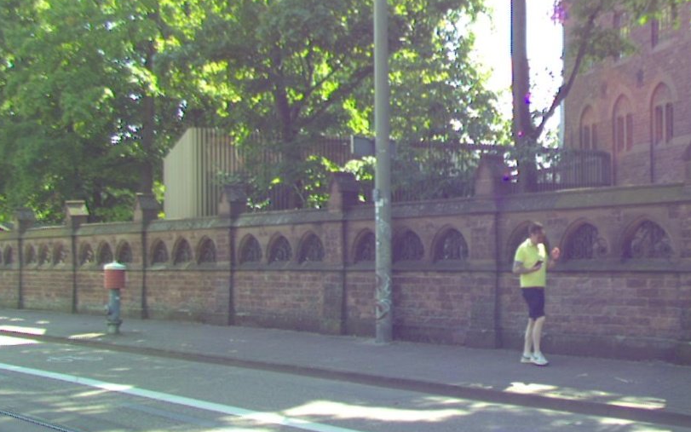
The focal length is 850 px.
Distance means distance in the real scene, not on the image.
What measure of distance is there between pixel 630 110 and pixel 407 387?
28838mm

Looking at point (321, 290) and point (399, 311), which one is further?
point (321, 290)

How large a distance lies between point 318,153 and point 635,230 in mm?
12934

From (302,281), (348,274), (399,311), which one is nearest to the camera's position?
(399,311)

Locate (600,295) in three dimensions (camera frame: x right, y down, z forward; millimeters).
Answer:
(3437, 1037, 11076)

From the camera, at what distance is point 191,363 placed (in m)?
13.1

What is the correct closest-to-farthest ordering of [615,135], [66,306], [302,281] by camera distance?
[302,281] → [66,306] → [615,135]

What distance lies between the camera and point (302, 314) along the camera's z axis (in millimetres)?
16022

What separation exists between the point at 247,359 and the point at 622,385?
5.98m

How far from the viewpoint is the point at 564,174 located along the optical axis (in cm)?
2498

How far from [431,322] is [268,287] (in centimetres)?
437

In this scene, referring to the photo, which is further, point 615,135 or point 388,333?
point 615,135

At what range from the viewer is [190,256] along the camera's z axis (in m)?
19.4

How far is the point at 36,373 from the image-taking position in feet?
39.4

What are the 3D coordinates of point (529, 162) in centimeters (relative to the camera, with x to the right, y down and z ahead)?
(332, -95, 1500)

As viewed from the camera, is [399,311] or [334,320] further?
[334,320]

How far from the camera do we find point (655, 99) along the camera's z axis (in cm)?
3410

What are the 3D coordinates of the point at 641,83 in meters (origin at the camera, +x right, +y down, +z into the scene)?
(12.61, -5.52, 35.12)

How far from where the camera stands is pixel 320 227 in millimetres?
15701

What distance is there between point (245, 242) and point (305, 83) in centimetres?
548

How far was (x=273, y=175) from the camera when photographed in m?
20.6

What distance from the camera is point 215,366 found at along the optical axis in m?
12.7

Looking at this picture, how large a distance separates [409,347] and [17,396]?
5.46 m
